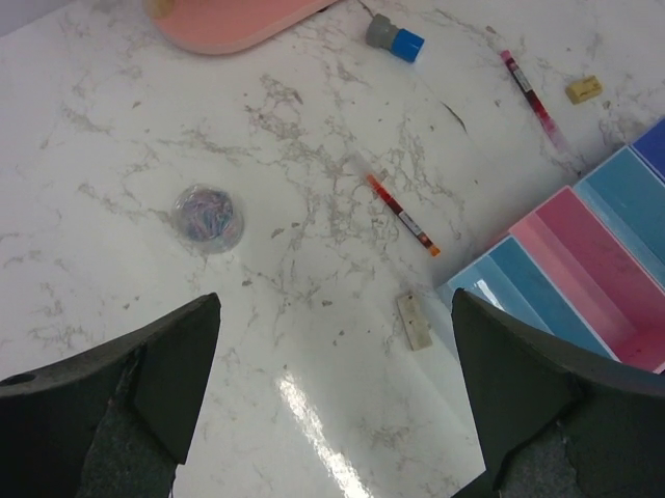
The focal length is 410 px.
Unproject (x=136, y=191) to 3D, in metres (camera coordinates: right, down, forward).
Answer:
(-0.221, -0.065, 0.444)

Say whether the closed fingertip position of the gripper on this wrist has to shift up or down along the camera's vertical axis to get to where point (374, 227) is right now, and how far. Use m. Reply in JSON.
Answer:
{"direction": "up", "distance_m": 0.043}

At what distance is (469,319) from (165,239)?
1.241ft

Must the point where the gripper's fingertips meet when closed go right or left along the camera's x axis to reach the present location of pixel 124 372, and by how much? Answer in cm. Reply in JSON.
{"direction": "left", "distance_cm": 4.3}

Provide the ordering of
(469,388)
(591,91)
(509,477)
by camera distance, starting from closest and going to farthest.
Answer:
(509,477) → (469,388) → (591,91)

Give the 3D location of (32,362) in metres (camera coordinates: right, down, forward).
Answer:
(-0.306, 0.112, 0.403)

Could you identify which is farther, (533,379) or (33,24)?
(33,24)

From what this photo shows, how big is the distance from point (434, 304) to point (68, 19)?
21.72 inches

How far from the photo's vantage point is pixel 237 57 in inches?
18.98

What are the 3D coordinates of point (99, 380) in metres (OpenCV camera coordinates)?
(-0.045, 0.024, 0.075)

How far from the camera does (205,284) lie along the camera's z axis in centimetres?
42.1

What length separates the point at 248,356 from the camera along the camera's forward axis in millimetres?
406

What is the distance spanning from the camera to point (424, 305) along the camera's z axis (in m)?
0.418

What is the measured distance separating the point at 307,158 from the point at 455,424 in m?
0.316

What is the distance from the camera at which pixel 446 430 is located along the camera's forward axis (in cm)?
39.2

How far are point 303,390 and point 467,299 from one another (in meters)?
0.301

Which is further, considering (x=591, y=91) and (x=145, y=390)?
(x=591, y=91)

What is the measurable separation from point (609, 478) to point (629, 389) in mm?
16

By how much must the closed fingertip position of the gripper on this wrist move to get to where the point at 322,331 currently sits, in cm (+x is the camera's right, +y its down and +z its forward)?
(-1.4, 6.3, 26.2)

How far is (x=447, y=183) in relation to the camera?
1.469 ft

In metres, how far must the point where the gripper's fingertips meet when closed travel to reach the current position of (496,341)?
0.060

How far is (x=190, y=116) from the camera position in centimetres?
46.4

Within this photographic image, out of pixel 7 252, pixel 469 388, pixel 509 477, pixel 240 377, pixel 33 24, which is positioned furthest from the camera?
pixel 33 24

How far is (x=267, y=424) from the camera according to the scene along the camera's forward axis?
0.391m

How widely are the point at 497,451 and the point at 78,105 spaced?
0.545 meters

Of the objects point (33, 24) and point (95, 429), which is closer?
point (95, 429)

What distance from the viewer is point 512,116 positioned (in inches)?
18.37
